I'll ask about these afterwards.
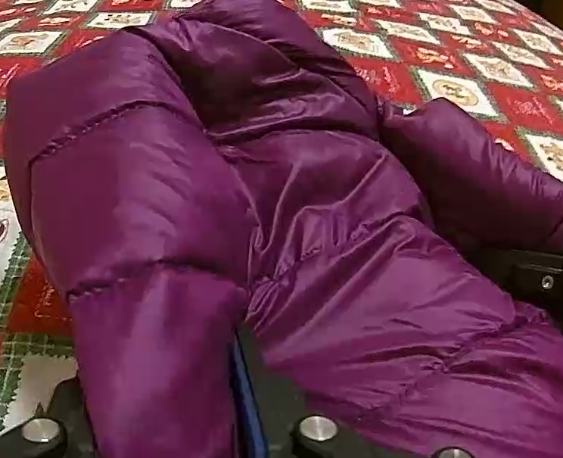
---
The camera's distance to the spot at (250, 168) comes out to 15.6 cm.
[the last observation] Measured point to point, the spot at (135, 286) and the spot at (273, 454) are 4.7 cm apart.
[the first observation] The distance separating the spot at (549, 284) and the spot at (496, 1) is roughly 95.9 cm.
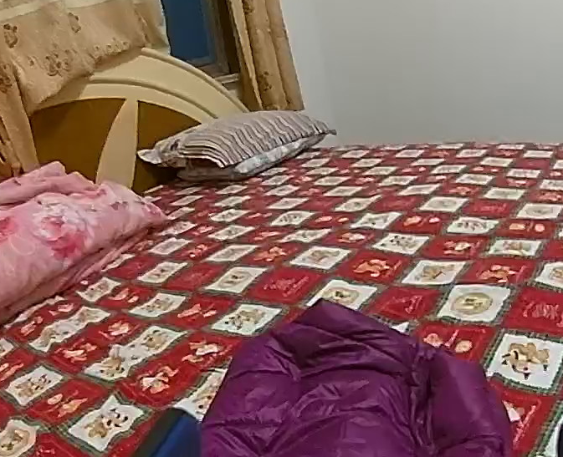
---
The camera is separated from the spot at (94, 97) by 149.0 cm.
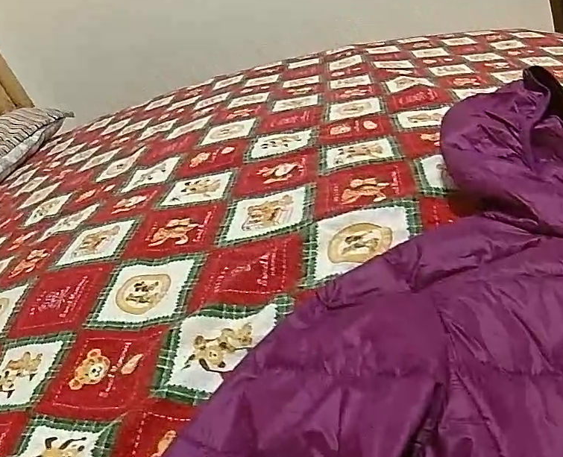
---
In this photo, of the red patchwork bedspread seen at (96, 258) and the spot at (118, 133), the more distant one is the spot at (118, 133).
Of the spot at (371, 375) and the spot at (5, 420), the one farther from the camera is the spot at (5, 420).
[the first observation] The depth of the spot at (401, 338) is 12.6 cm.
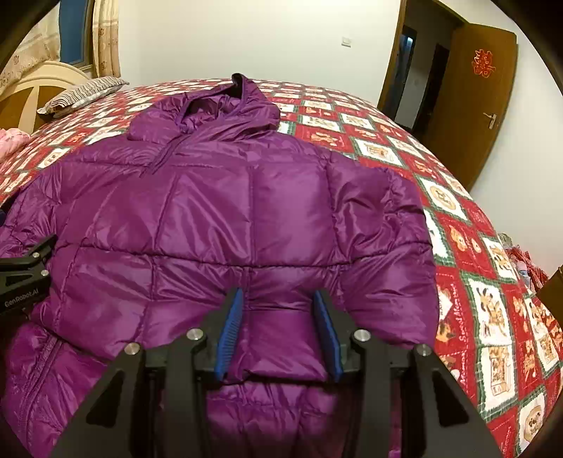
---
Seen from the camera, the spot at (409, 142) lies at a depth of 41.3 cm.
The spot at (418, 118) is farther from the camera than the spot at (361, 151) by 253.0 cm.
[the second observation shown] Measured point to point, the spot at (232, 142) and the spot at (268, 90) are 63.2 cm apart.
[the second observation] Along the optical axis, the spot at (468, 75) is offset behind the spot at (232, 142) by 58.0 cm.
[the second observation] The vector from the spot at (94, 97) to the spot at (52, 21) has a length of 29.0 cm.
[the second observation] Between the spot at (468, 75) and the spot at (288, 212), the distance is 146.5 cm.
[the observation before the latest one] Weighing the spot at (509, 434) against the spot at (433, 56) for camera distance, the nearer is the spot at (509, 434).
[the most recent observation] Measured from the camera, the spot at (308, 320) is 9.4 cm away.
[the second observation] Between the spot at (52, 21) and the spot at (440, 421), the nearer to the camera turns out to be the spot at (440, 421).
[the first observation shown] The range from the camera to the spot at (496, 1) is 86.3 cm.
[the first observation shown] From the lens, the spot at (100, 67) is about 13.3 cm away.
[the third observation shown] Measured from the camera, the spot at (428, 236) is 30.0 cm away.
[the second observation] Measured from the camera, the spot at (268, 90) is 208.7 cm away.
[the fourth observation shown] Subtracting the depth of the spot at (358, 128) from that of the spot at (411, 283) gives -29.6 cm.
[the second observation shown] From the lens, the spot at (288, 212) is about 109.6 cm away.
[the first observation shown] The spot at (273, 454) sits 7.4 cm from the camera.
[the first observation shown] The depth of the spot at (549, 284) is 15.2 cm.
